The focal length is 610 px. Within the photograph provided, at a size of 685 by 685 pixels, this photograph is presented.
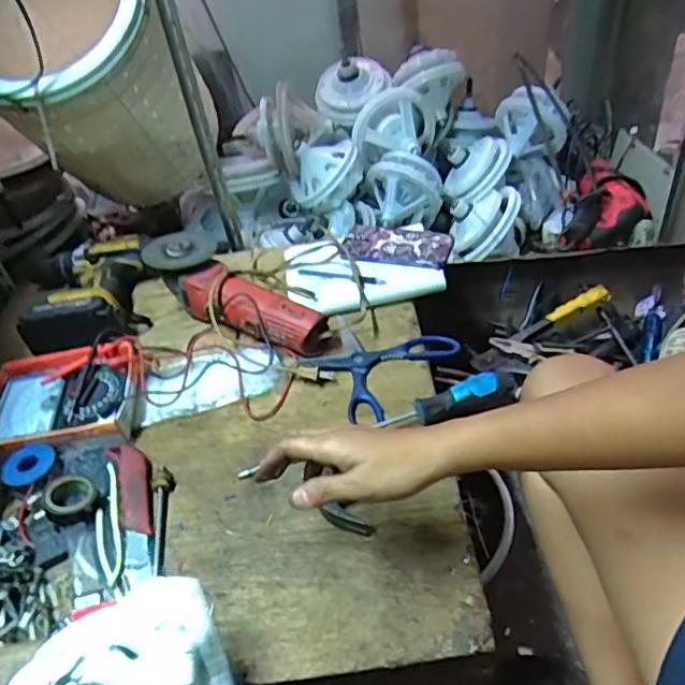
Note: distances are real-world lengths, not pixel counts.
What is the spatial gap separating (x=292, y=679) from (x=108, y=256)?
662mm

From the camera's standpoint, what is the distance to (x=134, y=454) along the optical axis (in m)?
0.66

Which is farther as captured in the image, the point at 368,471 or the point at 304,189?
the point at 304,189

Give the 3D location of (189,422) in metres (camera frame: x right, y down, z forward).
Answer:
(-0.176, 0.093, 0.711)

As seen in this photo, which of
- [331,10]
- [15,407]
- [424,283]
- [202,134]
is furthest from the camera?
[331,10]

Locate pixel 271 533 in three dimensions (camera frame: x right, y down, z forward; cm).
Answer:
(-6.9, 18.4, 58.5)

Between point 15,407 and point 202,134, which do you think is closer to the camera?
point 15,407

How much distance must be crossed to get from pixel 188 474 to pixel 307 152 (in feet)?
2.18

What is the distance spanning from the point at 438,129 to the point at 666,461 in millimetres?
916

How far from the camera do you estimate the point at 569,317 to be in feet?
3.27

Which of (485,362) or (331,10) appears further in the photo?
(331,10)

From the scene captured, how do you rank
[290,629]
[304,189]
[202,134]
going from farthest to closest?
[304,189]
[202,134]
[290,629]

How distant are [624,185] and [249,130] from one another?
688mm

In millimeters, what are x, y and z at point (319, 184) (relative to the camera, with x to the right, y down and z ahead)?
(-40, -283, 1104)

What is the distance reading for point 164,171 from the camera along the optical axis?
1.04 metres

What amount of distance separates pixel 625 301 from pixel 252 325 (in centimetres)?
67.1

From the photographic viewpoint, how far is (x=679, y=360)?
0.41 meters

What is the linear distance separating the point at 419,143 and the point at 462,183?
114 millimetres

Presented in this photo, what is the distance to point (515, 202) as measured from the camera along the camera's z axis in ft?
3.39

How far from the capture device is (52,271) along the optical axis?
0.95m

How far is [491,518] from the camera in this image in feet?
2.78

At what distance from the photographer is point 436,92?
3.740 feet

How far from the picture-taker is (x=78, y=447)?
0.68 meters
